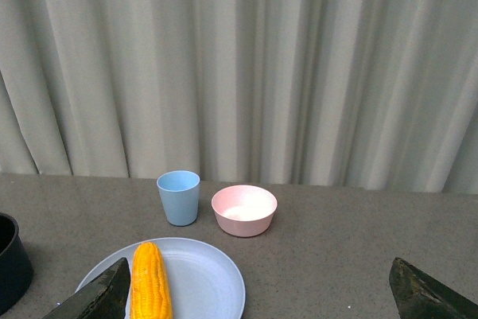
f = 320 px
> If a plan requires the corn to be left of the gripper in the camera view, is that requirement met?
yes
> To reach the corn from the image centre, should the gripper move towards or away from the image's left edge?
towards
